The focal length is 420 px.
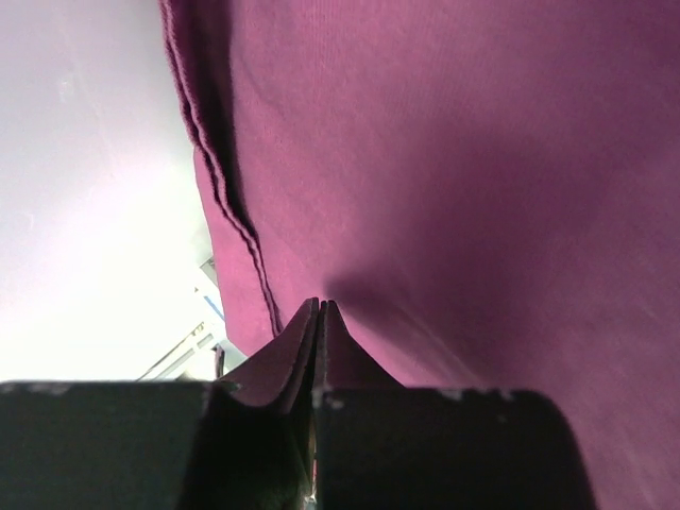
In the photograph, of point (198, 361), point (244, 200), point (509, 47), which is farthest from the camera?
point (198, 361)

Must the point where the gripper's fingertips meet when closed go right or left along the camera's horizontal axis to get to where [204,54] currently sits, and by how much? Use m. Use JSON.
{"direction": "left", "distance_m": 0.032}

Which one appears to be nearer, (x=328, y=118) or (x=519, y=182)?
(x=519, y=182)

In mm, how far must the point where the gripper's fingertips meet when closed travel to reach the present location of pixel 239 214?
53

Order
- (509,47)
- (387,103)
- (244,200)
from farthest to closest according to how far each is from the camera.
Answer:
(244,200) → (387,103) → (509,47)

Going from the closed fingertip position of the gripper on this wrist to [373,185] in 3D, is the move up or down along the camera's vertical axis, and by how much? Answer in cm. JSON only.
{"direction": "up", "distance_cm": 3.5}

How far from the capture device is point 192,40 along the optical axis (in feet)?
0.360

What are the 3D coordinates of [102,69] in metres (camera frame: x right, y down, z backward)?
(-0.074, -0.060, -0.129)

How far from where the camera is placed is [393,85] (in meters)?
0.079

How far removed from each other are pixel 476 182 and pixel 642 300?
0.035 metres

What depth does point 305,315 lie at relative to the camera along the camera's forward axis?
0.408 feet

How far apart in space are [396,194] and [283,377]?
0.049 metres

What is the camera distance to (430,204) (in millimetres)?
92

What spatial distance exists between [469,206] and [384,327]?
2.83 inches

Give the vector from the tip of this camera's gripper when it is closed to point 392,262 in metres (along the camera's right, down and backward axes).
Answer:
(0.020, -0.016, 0.032)

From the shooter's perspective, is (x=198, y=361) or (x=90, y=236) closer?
(x=90, y=236)

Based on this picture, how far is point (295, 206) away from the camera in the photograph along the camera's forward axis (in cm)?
13.9

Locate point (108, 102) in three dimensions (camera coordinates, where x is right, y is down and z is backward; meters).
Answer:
(-0.079, -0.054, -0.142)

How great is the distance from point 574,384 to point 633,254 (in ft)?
0.137

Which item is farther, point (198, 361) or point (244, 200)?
point (198, 361)

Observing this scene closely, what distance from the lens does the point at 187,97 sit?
0.121 metres

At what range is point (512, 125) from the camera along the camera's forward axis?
0.221 ft

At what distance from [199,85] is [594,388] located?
0.424 ft

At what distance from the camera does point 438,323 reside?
12.0 cm

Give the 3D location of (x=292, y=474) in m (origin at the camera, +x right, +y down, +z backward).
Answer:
(-0.007, 0.031, -0.061)

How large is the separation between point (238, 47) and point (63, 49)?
5.3 centimetres

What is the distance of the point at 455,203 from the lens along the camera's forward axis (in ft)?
0.285
